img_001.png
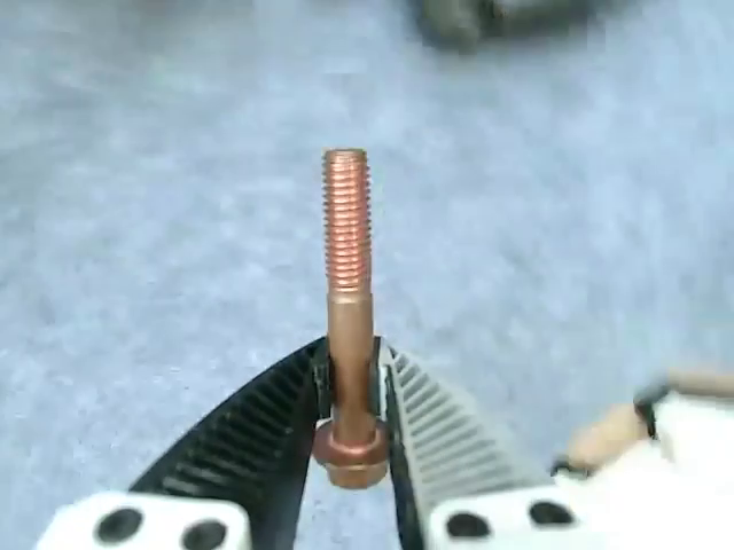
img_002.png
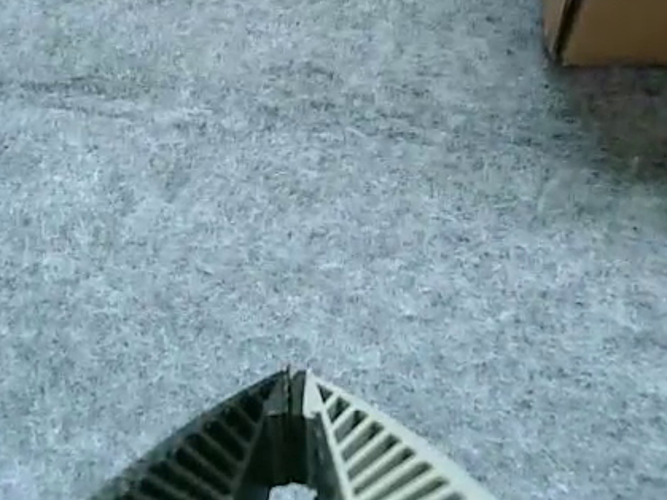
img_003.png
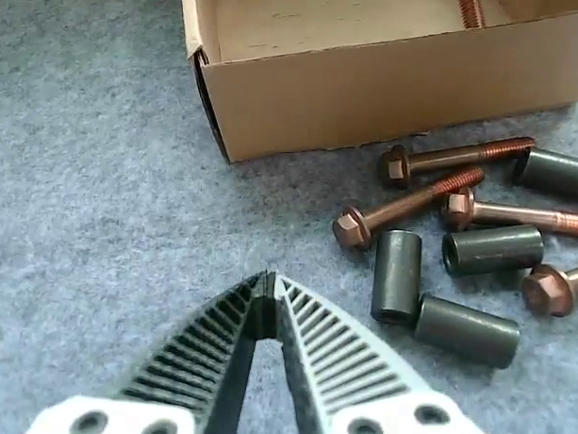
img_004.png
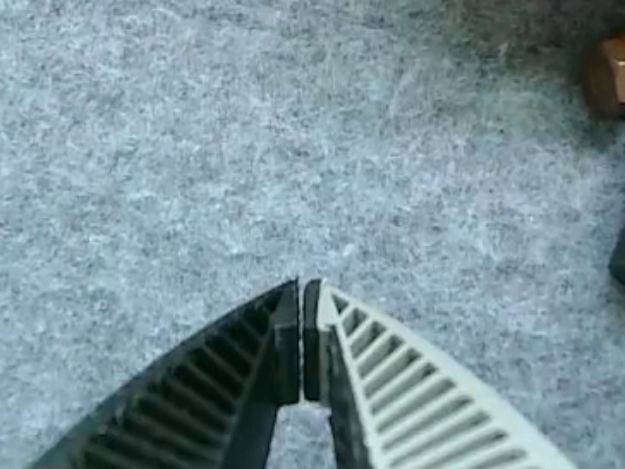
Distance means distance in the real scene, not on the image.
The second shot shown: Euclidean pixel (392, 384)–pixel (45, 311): 8.2 cm
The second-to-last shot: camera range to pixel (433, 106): 18.4 cm
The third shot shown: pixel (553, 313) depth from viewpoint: 15.5 cm
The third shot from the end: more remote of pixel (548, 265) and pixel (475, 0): pixel (475, 0)
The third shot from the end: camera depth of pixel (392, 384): 15.7 cm
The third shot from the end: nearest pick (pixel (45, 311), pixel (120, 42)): pixel (45, 311)
